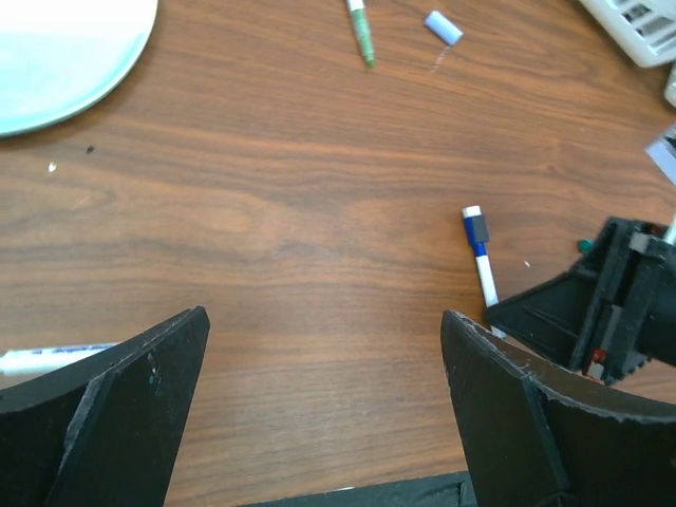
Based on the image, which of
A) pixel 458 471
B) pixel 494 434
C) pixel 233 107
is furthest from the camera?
pixel 458 471

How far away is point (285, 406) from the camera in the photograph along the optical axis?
10.30 inches

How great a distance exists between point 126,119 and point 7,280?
0.110m

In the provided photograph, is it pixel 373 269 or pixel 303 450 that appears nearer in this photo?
pixel 303 450

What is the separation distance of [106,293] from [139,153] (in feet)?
0.279

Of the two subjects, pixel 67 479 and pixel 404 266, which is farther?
pixel 404 266

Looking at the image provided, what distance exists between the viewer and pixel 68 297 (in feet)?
0.734

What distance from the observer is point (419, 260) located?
31.3 cm

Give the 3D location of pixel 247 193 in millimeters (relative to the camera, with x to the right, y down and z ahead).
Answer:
(-63, -41, 269)

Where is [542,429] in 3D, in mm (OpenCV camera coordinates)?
(36, 31, 75)

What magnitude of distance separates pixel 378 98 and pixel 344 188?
0.080 metres

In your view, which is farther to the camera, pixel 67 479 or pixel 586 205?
pixel 586 205

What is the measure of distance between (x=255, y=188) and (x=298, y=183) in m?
0.030

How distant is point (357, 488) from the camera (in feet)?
0.899

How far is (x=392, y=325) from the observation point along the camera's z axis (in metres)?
0.298

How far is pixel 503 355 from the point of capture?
0.098 metres

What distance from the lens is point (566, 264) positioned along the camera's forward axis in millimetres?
373

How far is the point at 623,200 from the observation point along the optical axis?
0.416 metres

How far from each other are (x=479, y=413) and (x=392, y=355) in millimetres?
191

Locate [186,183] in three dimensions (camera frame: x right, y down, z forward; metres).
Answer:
(-0.098, -0.046, 0.255)

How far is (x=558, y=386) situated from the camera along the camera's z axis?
0.078 metres

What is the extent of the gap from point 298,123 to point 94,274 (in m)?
0.161

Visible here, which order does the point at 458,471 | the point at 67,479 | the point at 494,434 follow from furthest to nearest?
the point at 458,471, the point at 494,434, the point at 67,479
